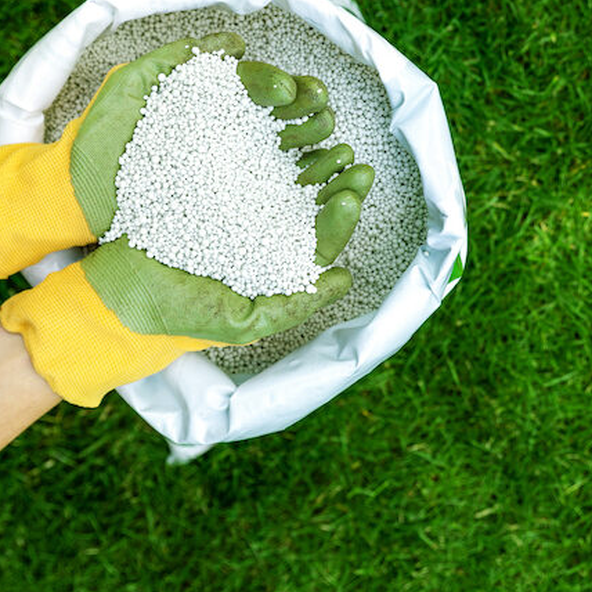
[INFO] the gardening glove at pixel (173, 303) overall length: 216 mm
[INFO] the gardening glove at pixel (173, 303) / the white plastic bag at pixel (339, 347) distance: 106 mm
